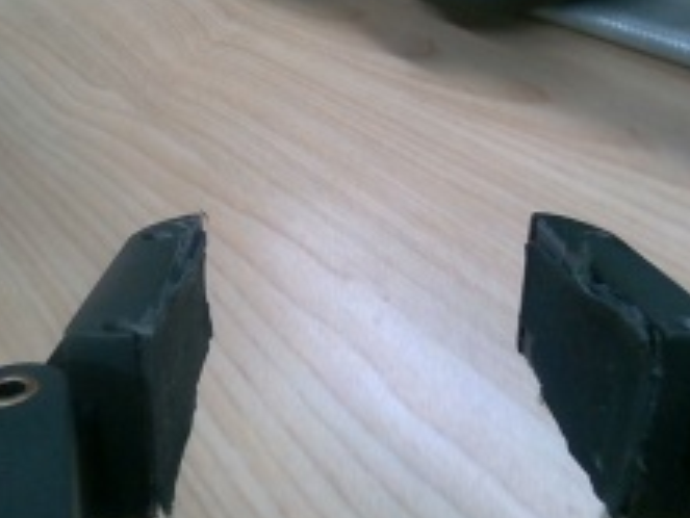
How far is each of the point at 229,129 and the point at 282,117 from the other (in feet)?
0.071

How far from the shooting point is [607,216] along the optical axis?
204 mm

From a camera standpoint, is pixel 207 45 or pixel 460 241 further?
pixel 207 45

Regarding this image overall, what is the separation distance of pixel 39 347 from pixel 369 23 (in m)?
0.179

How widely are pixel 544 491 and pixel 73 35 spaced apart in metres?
0.292

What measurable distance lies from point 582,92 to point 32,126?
0.736 ft

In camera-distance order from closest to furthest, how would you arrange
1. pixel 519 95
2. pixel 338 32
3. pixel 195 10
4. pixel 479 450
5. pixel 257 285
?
1. pixel 479 450
2. pixel 257 285
3. pixel 519 95
4. pixel 338 32
5. pixel 195 10

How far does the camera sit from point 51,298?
23.1 centimetres

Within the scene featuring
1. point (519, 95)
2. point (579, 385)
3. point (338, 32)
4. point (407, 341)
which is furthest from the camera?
point (338, 32)

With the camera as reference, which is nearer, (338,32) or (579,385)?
(579,385)

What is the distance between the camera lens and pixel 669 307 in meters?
0.076

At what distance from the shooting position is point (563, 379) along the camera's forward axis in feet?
0.304

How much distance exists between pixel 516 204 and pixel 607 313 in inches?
5.39

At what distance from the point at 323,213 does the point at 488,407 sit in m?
0.084

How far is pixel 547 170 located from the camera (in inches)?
8.58

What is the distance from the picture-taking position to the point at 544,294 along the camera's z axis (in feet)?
0.314

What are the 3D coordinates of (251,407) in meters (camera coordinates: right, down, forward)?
(-0.027, 0.042, 0.192)

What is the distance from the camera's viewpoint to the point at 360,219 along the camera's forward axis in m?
0.222

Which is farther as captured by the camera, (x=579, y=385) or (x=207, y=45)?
(x=207, y=45)

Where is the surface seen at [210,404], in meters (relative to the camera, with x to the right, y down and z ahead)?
(-0.039, 0.042, 0.195)

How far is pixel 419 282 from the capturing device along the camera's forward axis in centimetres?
20.4

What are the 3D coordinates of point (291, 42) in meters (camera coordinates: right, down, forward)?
(-0.023, -0.092, 0.283)

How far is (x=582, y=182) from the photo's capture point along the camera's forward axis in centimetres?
21.2
